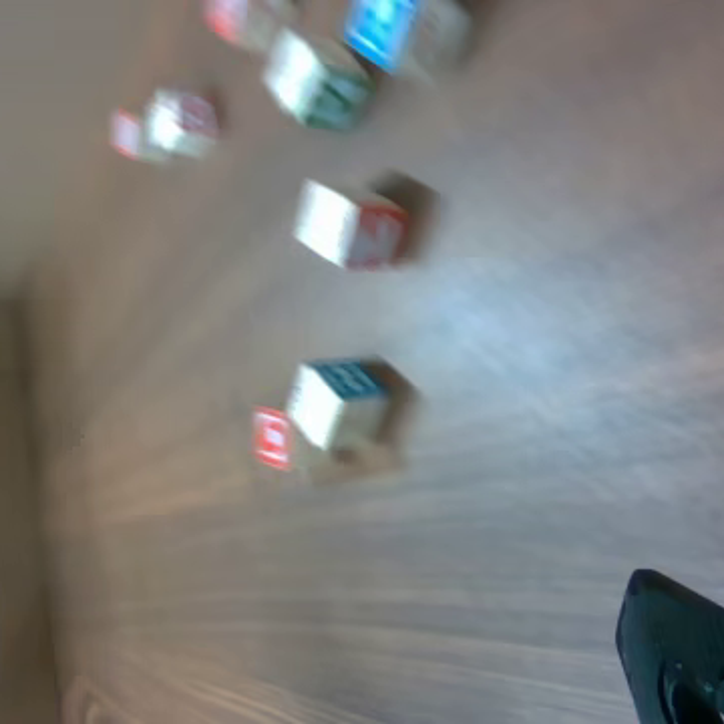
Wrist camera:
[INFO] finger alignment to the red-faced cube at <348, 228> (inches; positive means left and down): [-0.7, -0.2]
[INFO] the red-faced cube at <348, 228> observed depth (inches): 11.2
